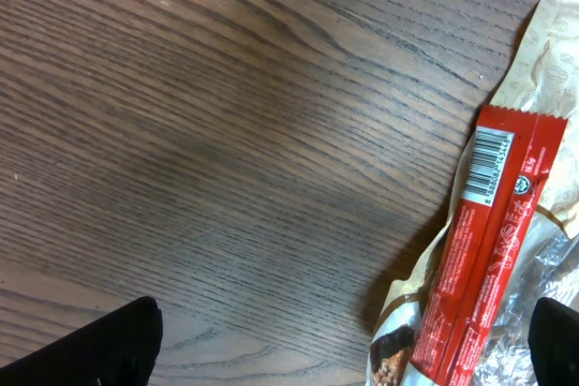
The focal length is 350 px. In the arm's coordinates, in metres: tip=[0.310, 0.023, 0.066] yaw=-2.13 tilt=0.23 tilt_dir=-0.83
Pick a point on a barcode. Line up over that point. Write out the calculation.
Barcode: pixel (493, 139)
Where the gripper would land: (329, 227)
Gap right in the picture ≈ 0.070 m
Gap up in the picture ≈ 0.044 m
Picture right, in the arm's axes = (cos(yaw), sin(yaw)) = (cos(-2.13), sin(-2.13)) = (-0.531, -0.848)
Picture up, in the arm's axes = (-sin(yaw), cos(yaw)) = (0.848, -0.531)
Move = gap right × picture right + gap up × picture up = 0.070 × (-0.531, -0.848) + 0.044 × (0.848, -0.531) = (0.000, -0.083) m
New position = tip + move = (0.310, 0.023) + (0.000, -0.083) = (0.310, -0.060) m
Length of the move = √(0.000² + (-0.083)²) = 0.083 m
Already lined up (within 0.02 m)? 0.083 ≥ 0.02, so no
